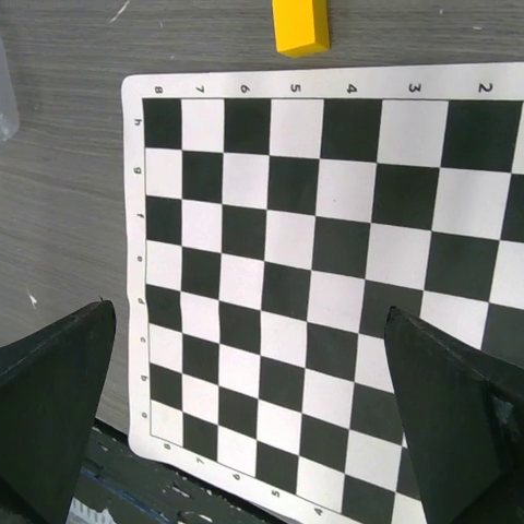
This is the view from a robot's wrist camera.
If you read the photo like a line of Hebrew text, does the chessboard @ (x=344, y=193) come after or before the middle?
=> before
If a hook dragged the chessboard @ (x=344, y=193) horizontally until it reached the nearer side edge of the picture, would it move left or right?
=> right
